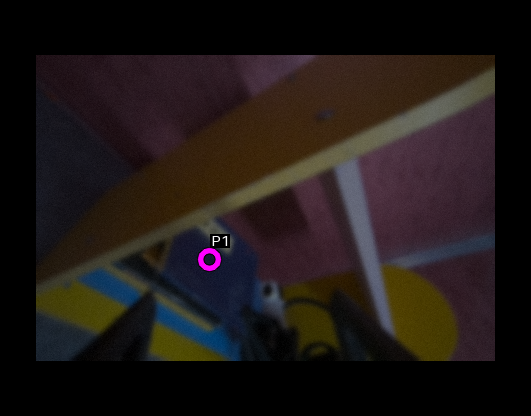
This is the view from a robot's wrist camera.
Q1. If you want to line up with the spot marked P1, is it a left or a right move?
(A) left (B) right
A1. (A)

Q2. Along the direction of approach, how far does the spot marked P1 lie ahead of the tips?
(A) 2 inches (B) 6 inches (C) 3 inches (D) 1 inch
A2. (B)

